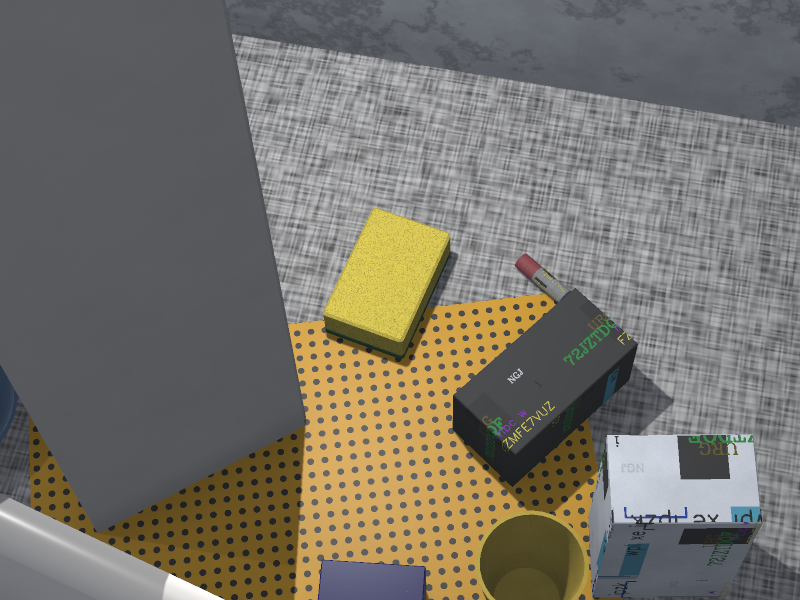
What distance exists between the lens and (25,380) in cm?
101.0

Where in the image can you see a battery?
[542, 277]

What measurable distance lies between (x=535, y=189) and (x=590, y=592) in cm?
35.3

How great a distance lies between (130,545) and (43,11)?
1.958 feet

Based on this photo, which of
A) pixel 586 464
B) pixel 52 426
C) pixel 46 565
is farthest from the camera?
pixel 586 464

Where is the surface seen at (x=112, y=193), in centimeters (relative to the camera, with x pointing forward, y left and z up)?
(89.4, 15.7, 5.8)

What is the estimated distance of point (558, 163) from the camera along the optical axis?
139.7 centimetres

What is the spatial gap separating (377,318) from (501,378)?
122mm

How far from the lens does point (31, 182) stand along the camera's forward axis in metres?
0.849

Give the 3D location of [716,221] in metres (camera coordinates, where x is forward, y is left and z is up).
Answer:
(1.368, -0.264, 0.066)

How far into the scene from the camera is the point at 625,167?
4.572 ft

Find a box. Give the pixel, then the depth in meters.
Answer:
[673,514], 1.076 meters

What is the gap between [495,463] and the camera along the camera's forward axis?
4.122ft

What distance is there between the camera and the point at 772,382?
1300mm

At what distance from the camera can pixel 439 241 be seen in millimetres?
1325

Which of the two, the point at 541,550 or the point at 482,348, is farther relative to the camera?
the point at 482,348

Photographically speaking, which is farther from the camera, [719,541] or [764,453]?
[764,453]

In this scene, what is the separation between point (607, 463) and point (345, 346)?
0.295m

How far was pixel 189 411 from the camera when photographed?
3.820 feet
